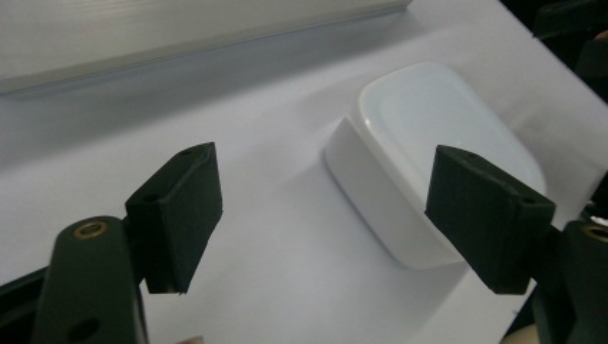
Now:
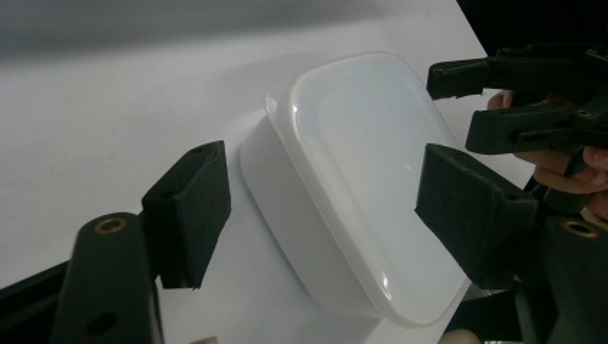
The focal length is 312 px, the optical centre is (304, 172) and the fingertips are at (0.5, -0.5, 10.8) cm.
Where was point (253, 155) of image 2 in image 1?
[336, 151]
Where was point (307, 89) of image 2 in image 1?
[371, 96]
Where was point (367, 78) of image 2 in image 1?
[417, 83]
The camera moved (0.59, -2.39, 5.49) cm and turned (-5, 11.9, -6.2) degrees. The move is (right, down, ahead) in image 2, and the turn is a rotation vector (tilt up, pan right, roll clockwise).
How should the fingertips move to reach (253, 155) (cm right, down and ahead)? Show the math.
Same point in image 1: (336, 151)
Lens distortion: small
With the camera's turn undone = (336, 151) rotated by (5, -11.9, 6.2) degrees = (275, 123)
Parallax in y = 123 − 155 = -32 px
Pixels from centre = 123 − 172 = -49 px
Depth = (focal length × move down − pixels from centre × move ahead) ÷ parallax = (312 × (-2.39) − (-49) × 5.49) ÷ (-32) = (-745.68 − (-269.01)) ÷ (-32) = -476.67 ÷ (-32) = 14.9 cm
Right of the camera = (x − centre x) × depth ÷ focal length = (253 − 304) × 14.9 ÷ 312 = -2.4 cm
Down from the camera = (y − centre y) × depth ÷ focal length = (155 − 172) × 14.9 ÷ 312 = -0.8 cm
Offset = (right, down, depth) − fingertips = (-2.4, -0.8, 14.9) − (0.5, -0.5, 10.8) = (-2.9, -0.3, 4.1) cm
Is that point where the fingertips would close? no
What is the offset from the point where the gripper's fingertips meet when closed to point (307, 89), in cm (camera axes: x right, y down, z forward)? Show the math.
Same point in image 1: (371, 96)
Lens distortion: small
With the camera's turn undone = (371, 96) rotated by (5, -11.9, 6.2) degrees = (315, 73)
Parallax in y = 73 − 89 = -16 px
Pixels from centre = 73 − 172 = -99 px
Depth = (focal length × move down − pixels from centre × move ahead) ÷ parallax = (312 × (-2.39) − (-99) × 5.49) ÷ (-16) = (-745.68 − (-543.51)) ÷ (-16) = -202.17 ÷ (-16) = 12.6 cm
Right of the camera = (x − centre x) × depth ÷ focal length = (307 − 304) × 12.6 ÷ 312 = 0.1 cm
Down from the camera = (y − centre y) × depth ÷ focal length = (89 − 172) × 12.6 ÷ 312 = -3.4 cm
Offset = (right, down, depth) − fingertips = (0.1, -3.4, 12.6) − (0.5, -0.5, 10.8) = (-0.4, -2.9, 1.8) cm
Is that point where the fingertips would close? no
